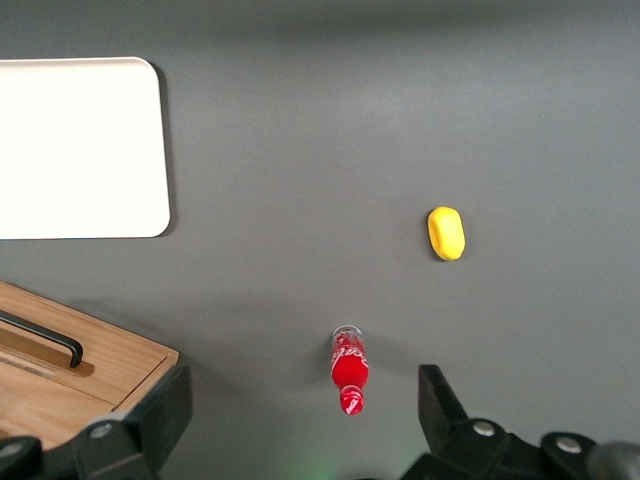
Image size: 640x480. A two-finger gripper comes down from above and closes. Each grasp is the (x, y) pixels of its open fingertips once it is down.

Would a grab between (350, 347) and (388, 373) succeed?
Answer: No

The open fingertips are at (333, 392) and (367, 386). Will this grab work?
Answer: Yes

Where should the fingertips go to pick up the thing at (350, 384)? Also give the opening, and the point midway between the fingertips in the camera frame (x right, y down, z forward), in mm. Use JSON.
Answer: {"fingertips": [[321, 398], [379, 385]], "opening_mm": 70, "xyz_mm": [31, 180, 458]}

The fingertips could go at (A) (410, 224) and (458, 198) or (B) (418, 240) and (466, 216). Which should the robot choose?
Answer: B

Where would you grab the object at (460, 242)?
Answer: [[422, 237], [464, 226]]

